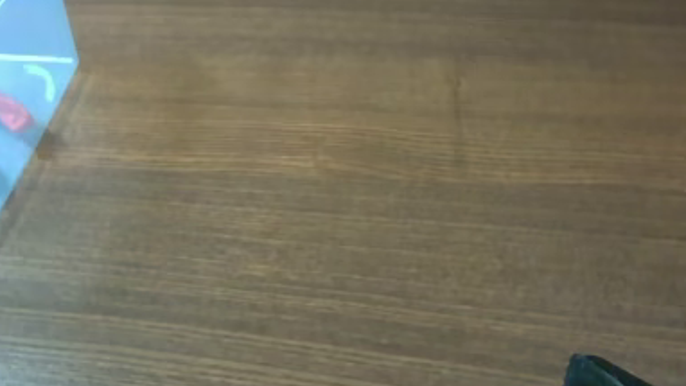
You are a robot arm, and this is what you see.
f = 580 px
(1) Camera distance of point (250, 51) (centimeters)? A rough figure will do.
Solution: 36
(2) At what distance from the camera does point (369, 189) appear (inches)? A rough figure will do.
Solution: 12
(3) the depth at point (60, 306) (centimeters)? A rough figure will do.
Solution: 24
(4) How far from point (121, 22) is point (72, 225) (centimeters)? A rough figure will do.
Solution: 17
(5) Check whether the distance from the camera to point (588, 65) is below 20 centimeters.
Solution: no
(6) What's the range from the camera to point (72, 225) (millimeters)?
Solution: 268
